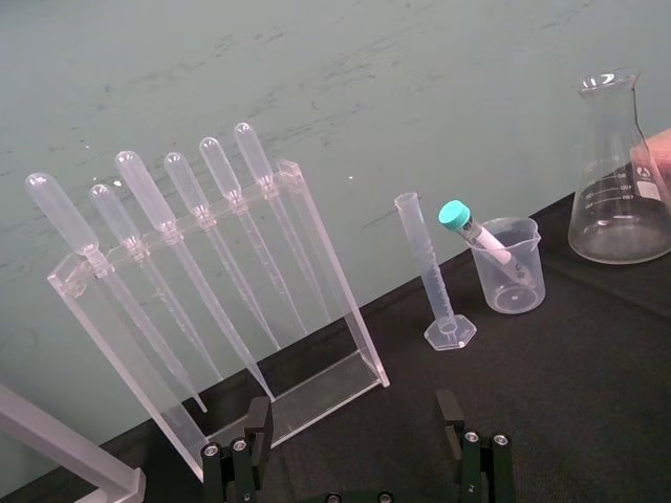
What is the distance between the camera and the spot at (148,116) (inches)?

~20.8 inches

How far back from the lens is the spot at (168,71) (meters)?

~0.520 meters

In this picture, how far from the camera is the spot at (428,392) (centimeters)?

~29.4 centimeters

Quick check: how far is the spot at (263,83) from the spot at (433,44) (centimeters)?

~25.9 centimeters

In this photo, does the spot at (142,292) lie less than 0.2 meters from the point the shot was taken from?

no

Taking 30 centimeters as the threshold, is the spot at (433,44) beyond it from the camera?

yes

